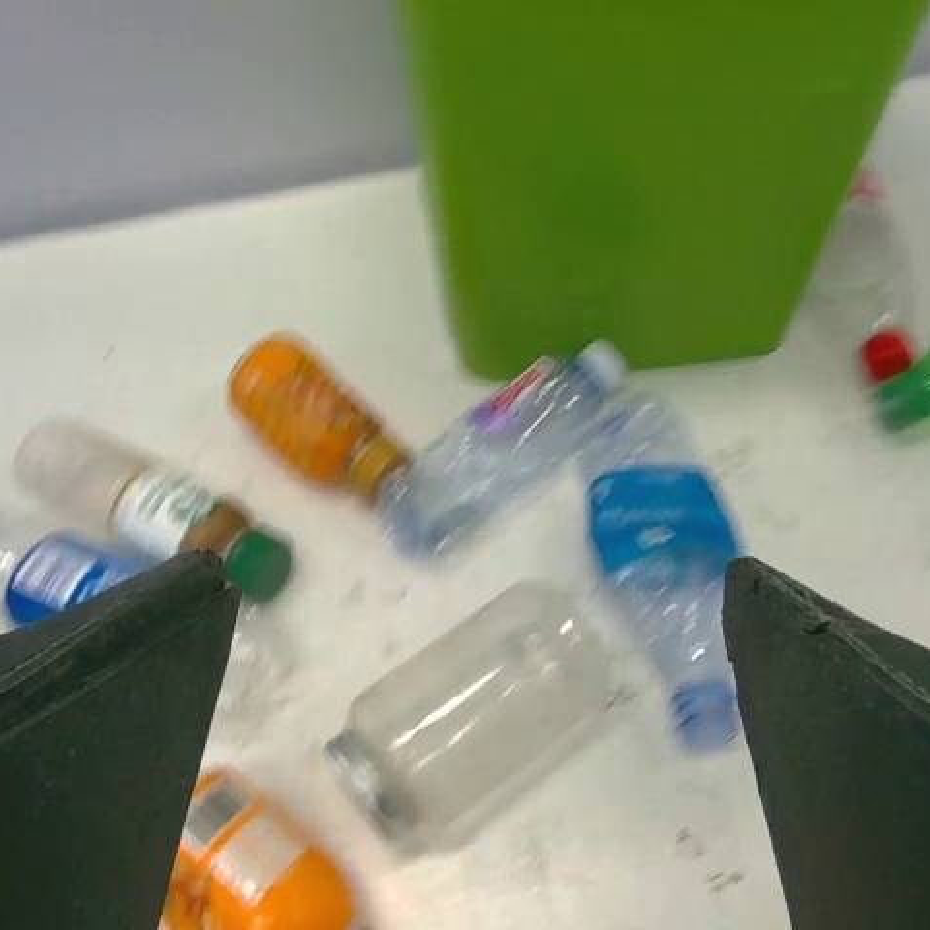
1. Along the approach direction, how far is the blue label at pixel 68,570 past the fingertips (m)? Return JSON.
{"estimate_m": 0.150}
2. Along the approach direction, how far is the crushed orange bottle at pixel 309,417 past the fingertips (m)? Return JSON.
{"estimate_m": 0.251}
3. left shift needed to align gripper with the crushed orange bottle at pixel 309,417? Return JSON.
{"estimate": true}
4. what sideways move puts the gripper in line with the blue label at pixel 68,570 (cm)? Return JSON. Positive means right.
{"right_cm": -22.0}
